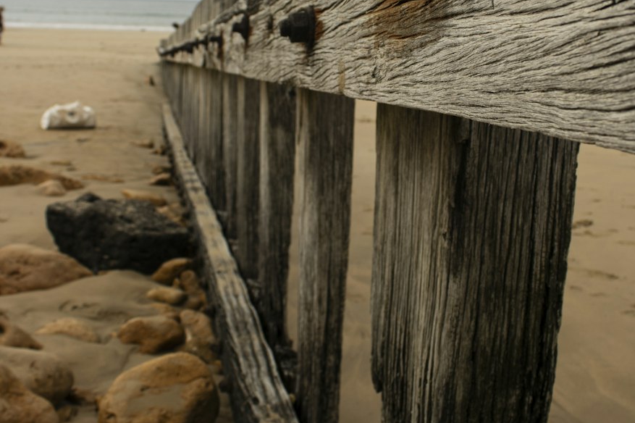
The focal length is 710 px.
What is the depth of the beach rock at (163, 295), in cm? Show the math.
Endpoints: (147, 291), (186, 299)
Real span ≈ 22.6 cm
Span in pixels = √((186 - 147)² + (299 - 291)²) = 40 px
Depth = focal length · real span / span in pixels = 710 · 22.6 / 40 = 401.2 cm
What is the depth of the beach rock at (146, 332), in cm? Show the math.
Endpoints: (117, 337), (183, 330)
Real span ≈ 31.8 cm
Span in pixels = √((183 - 117)² + (337 - 330)²) = 66 px
Depth = focal length · real span / span in pixels = 710 · 31.8 / 66 = 342.1 cm
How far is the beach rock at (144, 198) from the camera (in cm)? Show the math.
Endpoints: (122, 191), (167, 203)
Real span ≈ 40.8 cm
Span in pixels = √((167 - 122)² + (203 - 191)²) = 47 px
Depth = focal length · real span / span in pixels = 710 · 40.8 / 47 = 616.3 cm
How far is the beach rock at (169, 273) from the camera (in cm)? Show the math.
Endpoints: (157, 282), (187, 257)
Real span ≈ 24.5 cm
Span in pixels = √((187 - 157)² + (282 - 257)²) = 39 px
Depth = focal length · real span / span in pixels = 710 · 24.5 / 39 = 446.0 cm
